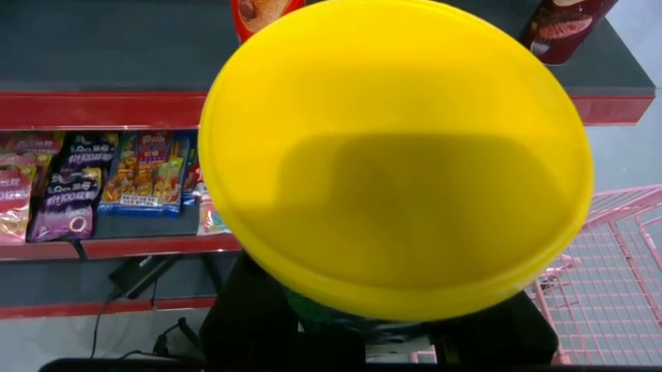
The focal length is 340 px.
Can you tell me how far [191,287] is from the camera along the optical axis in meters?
1.039

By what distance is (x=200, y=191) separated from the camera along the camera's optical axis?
0.725m

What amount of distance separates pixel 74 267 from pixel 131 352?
0.317 meters

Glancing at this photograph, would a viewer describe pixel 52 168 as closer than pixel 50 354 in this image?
Yes

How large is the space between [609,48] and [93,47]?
62.8 centimetres

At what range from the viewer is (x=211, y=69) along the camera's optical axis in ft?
1.156

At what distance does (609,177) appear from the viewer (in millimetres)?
1519

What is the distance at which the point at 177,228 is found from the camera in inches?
27.58

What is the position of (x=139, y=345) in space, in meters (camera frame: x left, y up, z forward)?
(0.582, -0.473, 1.029)

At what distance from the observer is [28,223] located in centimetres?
68.8

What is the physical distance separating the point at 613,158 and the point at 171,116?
6.398 feet

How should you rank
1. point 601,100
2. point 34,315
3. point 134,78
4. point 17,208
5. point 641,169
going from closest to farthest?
point 134,78 → point 601,100 → point 17,208 → point 34,315 → point 641,169

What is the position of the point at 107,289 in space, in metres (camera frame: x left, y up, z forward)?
(0.666, -0.296, 1.006)

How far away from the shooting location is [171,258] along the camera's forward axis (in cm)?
105.2

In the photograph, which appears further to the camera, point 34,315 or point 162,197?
point 34,315

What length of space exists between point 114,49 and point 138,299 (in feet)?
2.910

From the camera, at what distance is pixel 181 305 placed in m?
1.031

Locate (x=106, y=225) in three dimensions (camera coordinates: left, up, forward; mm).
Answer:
(462, -71, 693)

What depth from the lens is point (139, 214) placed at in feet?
2.297

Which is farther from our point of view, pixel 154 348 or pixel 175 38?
pixel 154 348

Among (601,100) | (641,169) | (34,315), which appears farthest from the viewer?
(641,169)

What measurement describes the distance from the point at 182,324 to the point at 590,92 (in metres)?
1.155

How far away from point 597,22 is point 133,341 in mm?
1289
